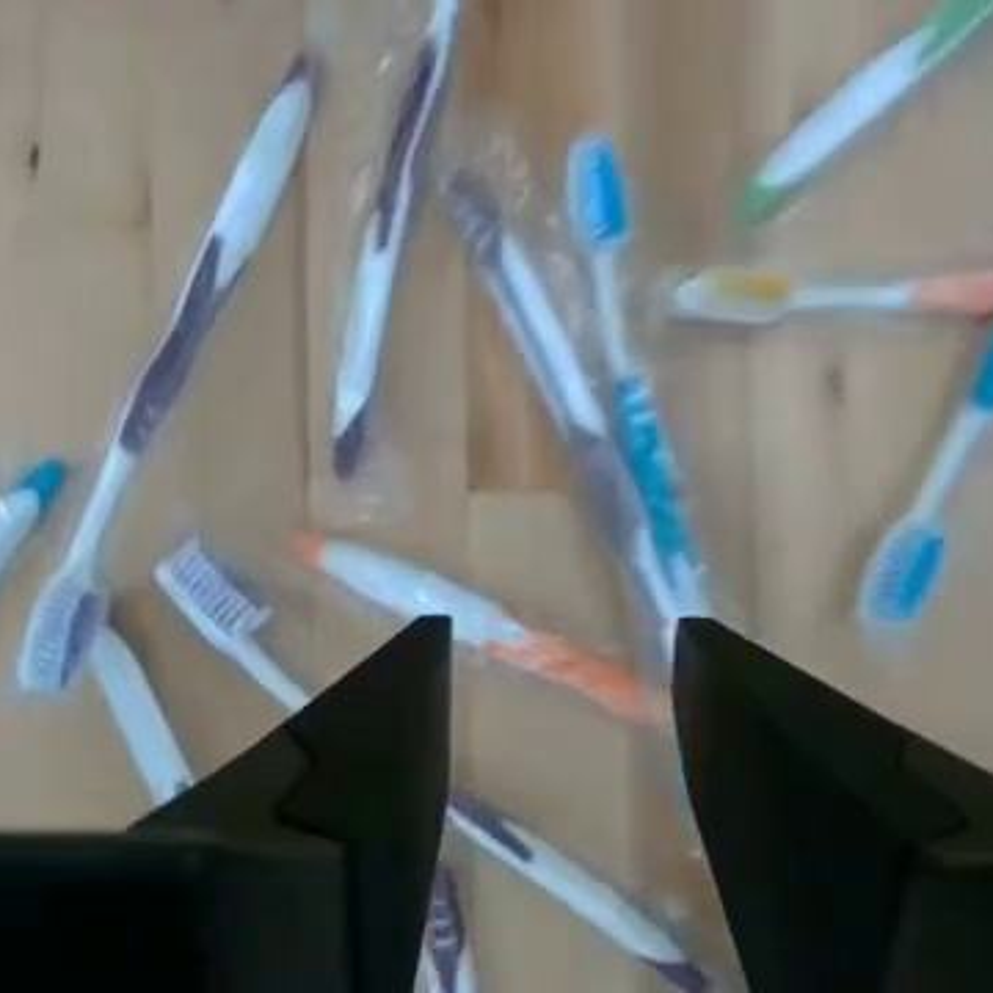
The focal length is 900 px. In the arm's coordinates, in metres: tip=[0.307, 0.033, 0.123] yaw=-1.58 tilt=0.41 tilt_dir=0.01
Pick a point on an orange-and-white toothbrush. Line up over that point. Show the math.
Orange-and-white toothbrush: pixel (486, 641)
Where the gripper would land: (522, 593)
Error right in the image ≈ -0.010 m
Error up in the image ≈ -0.013 m
Image right, in the arm's axes = (cos(yaw), sin(yaw)) = (cos(-1.58), sin(-1.58)) = (-0.009, -1.000)
Image up, in the arm's axes = (-sin(yaw), cos(yaw)) = (1.000, -0.009)
Move = error right * image right + error up * image up = -0.010 * (-0.009, -1.000) + (-0.013) * (1.000, -0.009) = (-0.013, 0.010) m
Goal = tip + move = (0.307, 0.033) + (-0.013, 0.010) = (0.294, 0.043) m
Length of the move = sqrt((-0.013)^2 + 0.010^2) = 0.016 m
Already lined up (within 0.02 m)? 0.016 < 0.02, so yes
